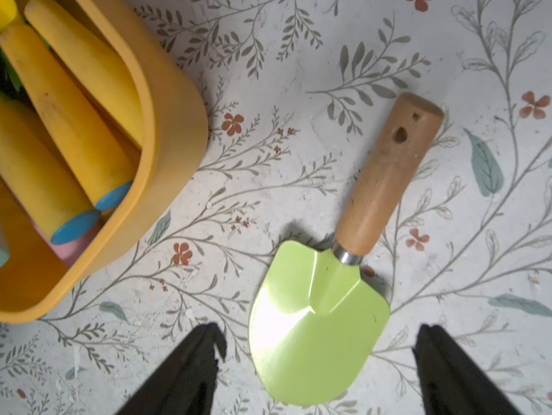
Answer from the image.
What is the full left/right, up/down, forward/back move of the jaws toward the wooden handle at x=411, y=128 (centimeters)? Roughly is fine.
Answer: Expressed in the hand's own frame, the displacement to the wooden handle at x=411, y=128 is 4 centimetres to the right, 4 centimetres up and 7 centimetres forward.
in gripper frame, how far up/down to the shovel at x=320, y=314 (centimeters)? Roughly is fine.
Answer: In the gripper frame, the vertical correction needed to align with the shovel at x=320, y=314 is 7 centimetres down.
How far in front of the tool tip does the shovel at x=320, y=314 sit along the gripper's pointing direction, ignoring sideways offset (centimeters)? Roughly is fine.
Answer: Measured along the approach axis, the fingertips are short of the shovel at x=320, y=314 by 7 centimetres.
